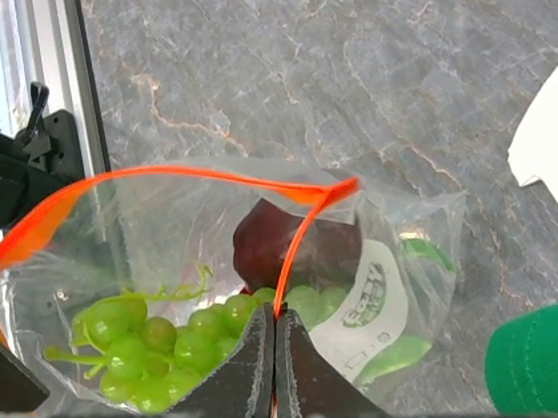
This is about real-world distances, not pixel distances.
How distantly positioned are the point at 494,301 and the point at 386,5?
253 millimetres

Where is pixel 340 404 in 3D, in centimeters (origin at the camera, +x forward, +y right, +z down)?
(8.0, 1.0, 3.1)

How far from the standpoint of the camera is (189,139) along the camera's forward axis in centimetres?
47.7

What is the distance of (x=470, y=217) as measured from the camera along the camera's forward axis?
37.4cm

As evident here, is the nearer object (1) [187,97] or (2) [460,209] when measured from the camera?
(2) [460,209]

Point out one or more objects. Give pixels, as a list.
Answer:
- thin orange-red zipper strip (208, 169)

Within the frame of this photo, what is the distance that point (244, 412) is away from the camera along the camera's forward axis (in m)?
0.077

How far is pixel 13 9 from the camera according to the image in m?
0.603

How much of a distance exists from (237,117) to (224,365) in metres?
0.381

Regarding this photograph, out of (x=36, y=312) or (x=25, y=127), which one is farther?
(x=25, y=127)

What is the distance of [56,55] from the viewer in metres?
0.560

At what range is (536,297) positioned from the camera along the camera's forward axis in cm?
34.6

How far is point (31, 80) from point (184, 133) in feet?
0.684

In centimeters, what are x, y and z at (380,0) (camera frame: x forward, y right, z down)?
(44.3, 8.4, -17.2)

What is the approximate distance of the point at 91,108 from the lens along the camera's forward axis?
0.533 m

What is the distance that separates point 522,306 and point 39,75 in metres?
0.516

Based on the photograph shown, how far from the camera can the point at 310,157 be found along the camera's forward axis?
430mm

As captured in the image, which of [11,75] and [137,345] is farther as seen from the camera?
[11,75]
